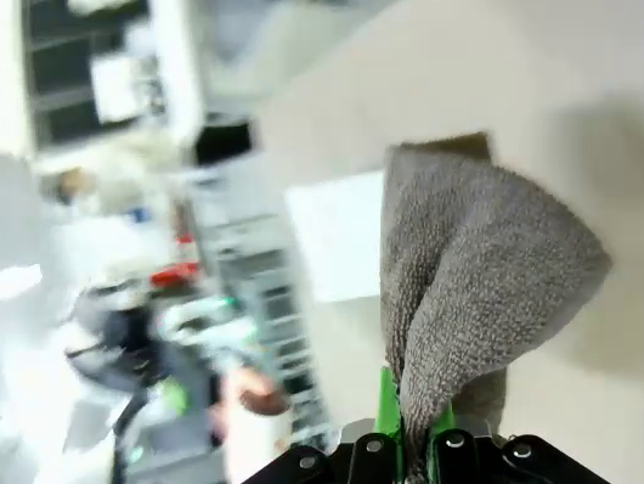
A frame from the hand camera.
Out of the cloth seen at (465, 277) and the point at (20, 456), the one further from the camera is the point at (20, 456).
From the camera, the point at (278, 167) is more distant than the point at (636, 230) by 52.2 centimetres.
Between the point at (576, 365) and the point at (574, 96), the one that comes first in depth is the point at (574, 96).
